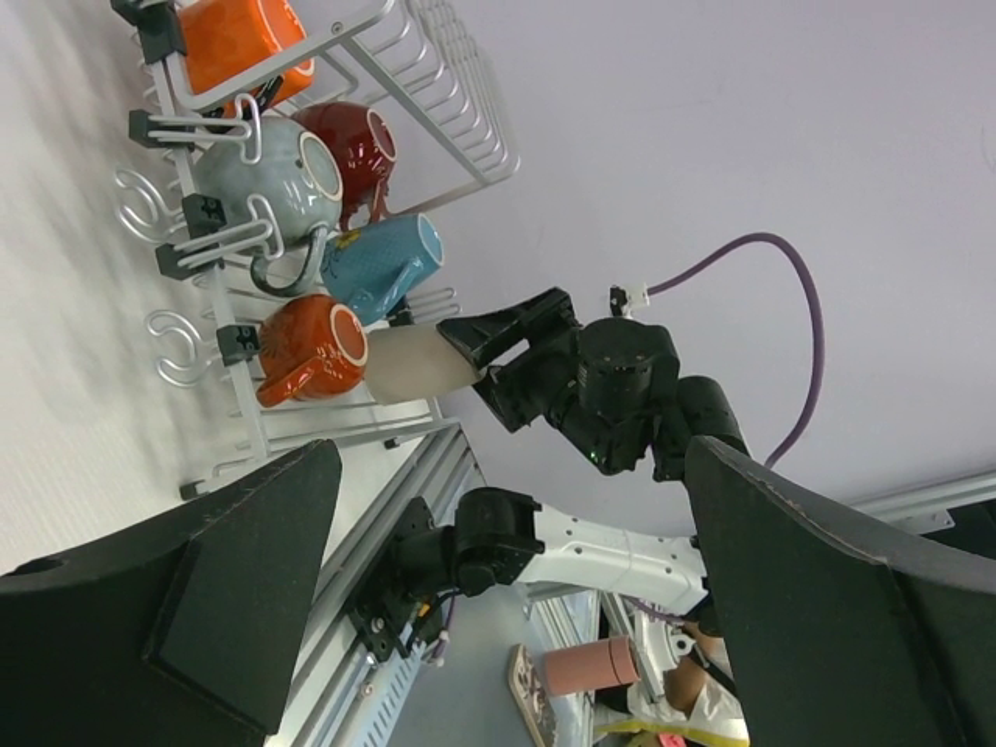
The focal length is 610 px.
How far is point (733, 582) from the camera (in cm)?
11.6
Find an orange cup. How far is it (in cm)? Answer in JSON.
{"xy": [313, 358], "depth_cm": 43.5}
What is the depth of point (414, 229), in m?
0.568
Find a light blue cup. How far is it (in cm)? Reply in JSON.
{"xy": [375, 263], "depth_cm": 56.9}
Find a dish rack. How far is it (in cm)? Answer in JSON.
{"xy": [444, 84], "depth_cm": 48.0}
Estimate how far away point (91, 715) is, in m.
0.067
